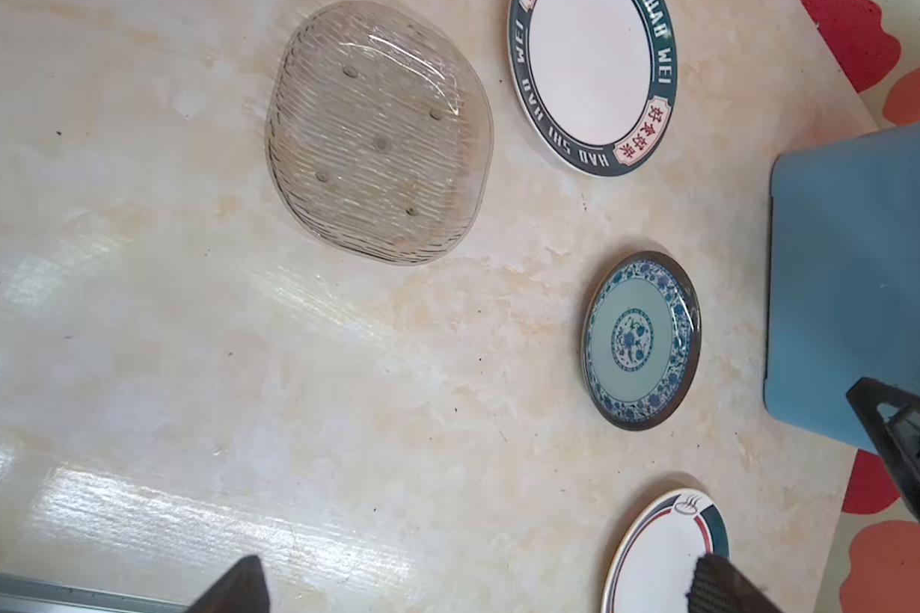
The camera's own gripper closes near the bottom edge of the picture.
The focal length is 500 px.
Q1. The lettered dark-rimmed plate seen at x=590, y=24 - right of the hand or not? True or false?
A1. True.

Q2. Camera-to-lettered dark-rimmed plate seen at x=590, y=24 range?
A2. Approx. 0.415 m.

Q3. Which direction, up or down in its own view, must the hand go to point right at the lettered dark-rimmed plate seen at x=590, y=24?
A3. Up.

